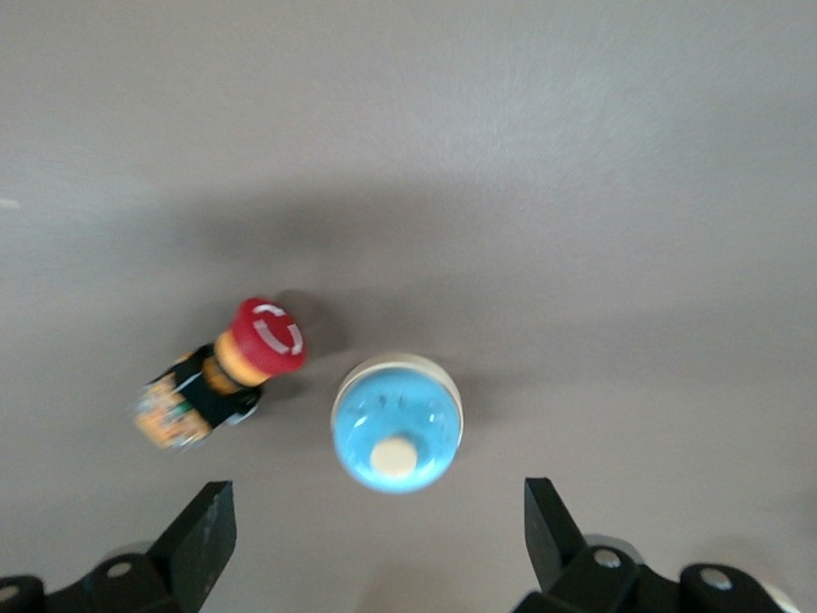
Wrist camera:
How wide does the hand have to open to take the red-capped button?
approximately 3.7cm

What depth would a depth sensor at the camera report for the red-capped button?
approximately 21.5cm

